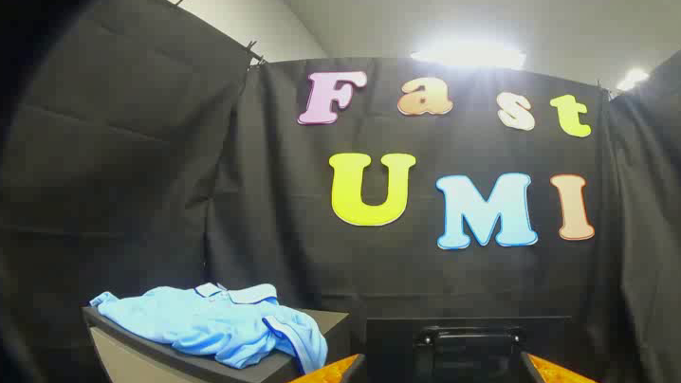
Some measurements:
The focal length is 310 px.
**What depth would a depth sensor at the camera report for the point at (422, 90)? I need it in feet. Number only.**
4.2

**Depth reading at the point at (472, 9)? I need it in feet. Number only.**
6.4

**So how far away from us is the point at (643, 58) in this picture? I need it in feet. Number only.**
5.2

